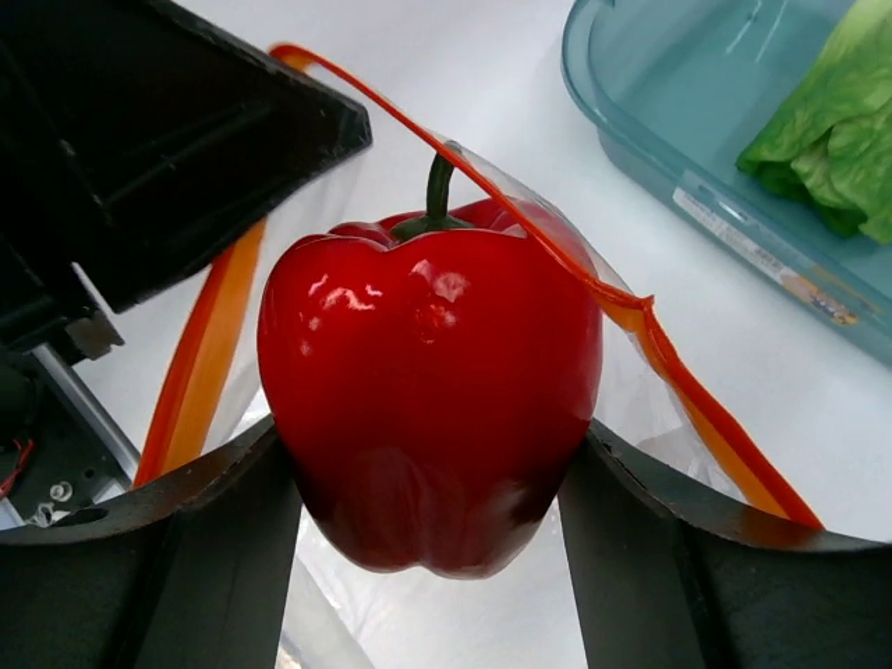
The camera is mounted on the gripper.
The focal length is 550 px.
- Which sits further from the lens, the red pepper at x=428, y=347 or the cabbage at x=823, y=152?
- That would be the cabbage.
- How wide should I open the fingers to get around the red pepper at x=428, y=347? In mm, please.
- Around 77 millimeters across.
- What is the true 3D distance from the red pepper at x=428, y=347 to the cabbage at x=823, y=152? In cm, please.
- That's roughly 31.1 centimeters.
